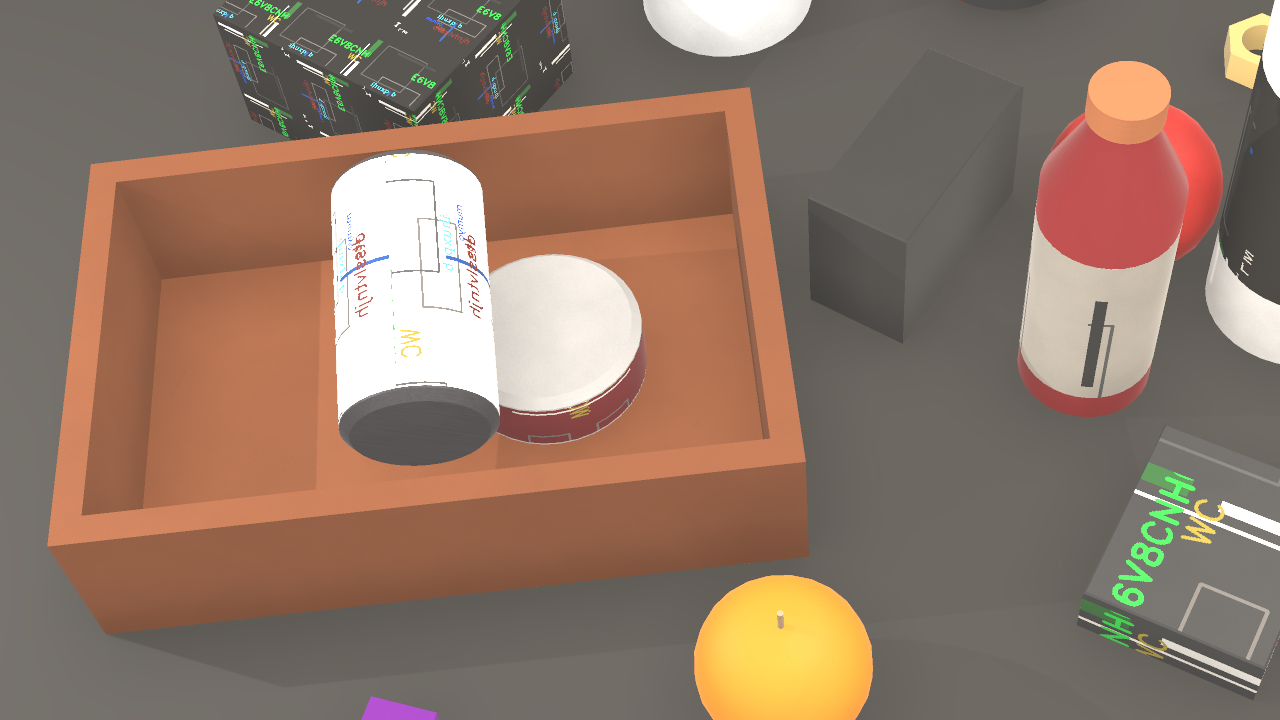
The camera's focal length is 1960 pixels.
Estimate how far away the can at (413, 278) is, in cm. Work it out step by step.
True size ≈ 13.4 cm
Endpoints: (409, 150), (420, 465)
Apparent size = √((420 − 409)² + (465 − 150)²) = 315 px
Depth = focal length × true size / apparent size = 1960 × 13.4 / 315 = 83.4 cm
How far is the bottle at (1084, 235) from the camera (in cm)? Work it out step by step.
True size ≈ 5.6 cm
Endpoints: (1033, 228), (1176, 248)
Apparent size = √((1176 − 1033)² + (248 − 228)²) = 144 px
Depth = focal length × true size / apparent size = 1960 × 5.6 / 144 = 76.2 cm
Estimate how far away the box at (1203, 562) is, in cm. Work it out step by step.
True size ≈ 9.3 cm
Endpoints: (1162, 661), (1249, 457)
Apparent size = √((1249 − 1162)² + (661 − 457)²) = 222 px
Depth = focal length × true size / apparent size = 1960 × 9.3 / 222 = 82.1 cm
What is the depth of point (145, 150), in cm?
99.2
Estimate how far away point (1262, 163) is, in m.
0.782
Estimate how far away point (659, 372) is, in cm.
88.2
